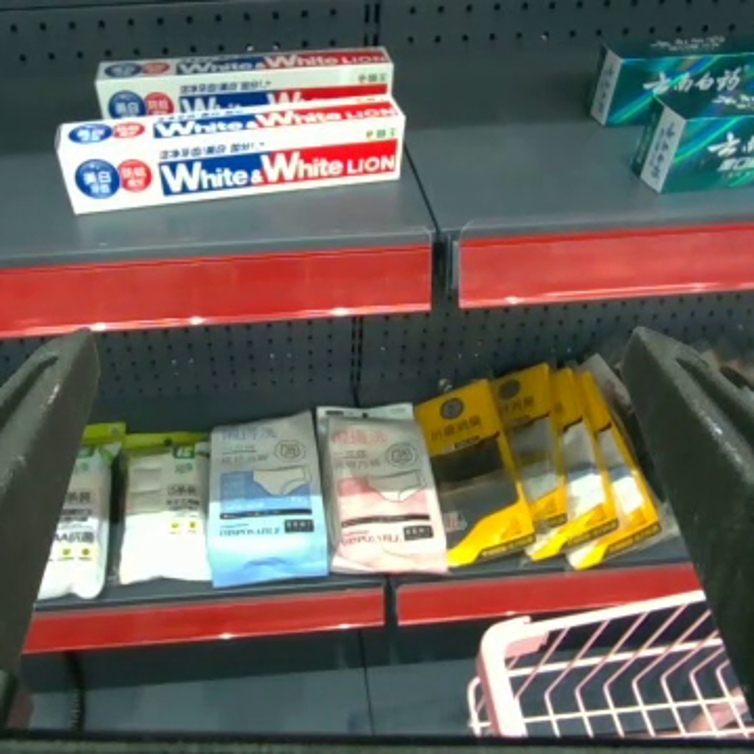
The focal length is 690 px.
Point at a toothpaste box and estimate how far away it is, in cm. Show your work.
Position in the image: (176, 84)
Endpoints: (97, 91), (391, 71)
Span in pixels = √((391 − 97)² + (91 − 71)²) = 295 px
Real span ≈ 20.6 cm
Distance = focal length × real span / span in pixels = 690 × 20.6 / 295 = 48.2 cm
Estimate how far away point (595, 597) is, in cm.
72.8
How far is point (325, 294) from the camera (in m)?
0.393
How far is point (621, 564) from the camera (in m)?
0.715
